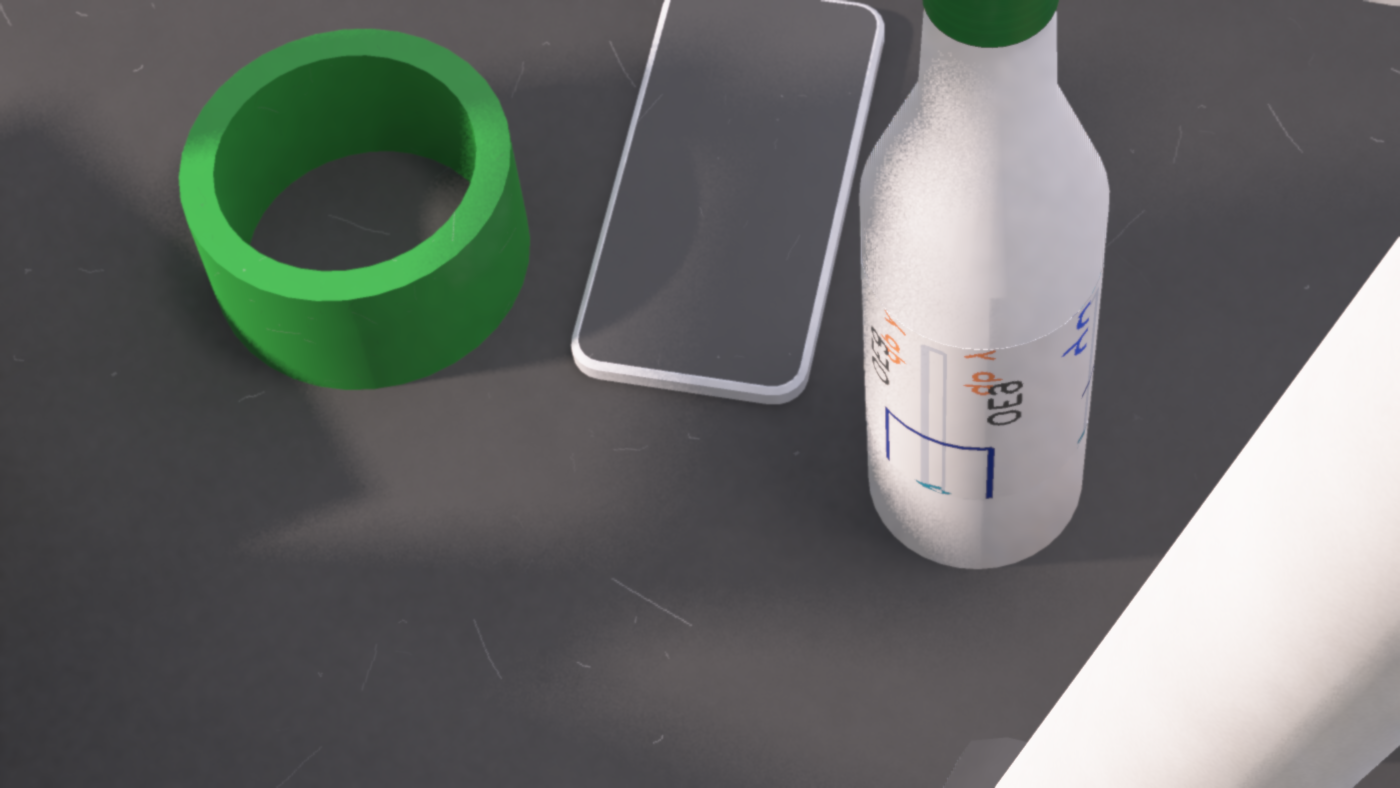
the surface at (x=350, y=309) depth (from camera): 80 cm
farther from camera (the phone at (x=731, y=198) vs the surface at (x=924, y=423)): the phone at (x=731, y=198)
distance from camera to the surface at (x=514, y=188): 83 cm
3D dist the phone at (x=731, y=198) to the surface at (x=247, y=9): 18 cm
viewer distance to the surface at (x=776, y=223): 85 cm
